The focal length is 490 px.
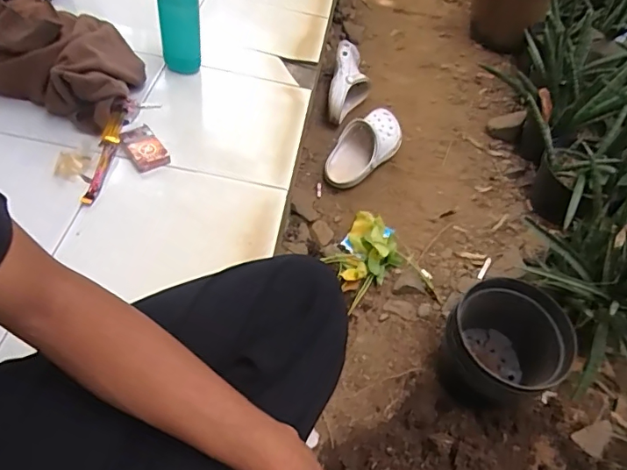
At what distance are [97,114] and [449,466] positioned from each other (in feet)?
2.560

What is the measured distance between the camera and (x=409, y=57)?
4.897 feet

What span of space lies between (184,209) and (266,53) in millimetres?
482

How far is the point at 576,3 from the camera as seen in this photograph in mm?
1472

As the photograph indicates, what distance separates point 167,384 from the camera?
40.5cm

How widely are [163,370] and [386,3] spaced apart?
5.081 feet

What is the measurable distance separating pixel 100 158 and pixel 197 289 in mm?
394

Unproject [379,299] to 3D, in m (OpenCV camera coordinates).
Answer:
(0.127, 0.124, 0.944)

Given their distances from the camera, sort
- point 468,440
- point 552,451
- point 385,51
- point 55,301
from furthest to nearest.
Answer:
point 385,51, point 552,451, point 468,440, point 55,301

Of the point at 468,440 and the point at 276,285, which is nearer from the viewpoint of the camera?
the point at 276,285

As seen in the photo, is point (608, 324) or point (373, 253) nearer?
point (608, 324)

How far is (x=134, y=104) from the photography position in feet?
2.996

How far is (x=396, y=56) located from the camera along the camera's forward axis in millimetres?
1469

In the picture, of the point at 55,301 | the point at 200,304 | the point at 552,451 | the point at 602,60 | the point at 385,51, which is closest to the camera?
the point at 55,301

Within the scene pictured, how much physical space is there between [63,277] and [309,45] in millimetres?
900

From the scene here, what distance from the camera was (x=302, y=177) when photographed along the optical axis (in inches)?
44.29

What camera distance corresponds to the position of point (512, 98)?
53.27 inches

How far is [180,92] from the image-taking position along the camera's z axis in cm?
100.0

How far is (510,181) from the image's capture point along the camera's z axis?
115.7 cm

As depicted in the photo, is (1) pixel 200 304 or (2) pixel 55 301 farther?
(1) pixel 200 304

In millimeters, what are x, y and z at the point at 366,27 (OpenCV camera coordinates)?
(167, -645, 1521)

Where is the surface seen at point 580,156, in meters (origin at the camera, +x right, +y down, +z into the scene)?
(0.592, -0.174, 1.065)

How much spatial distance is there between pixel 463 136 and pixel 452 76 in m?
0.258
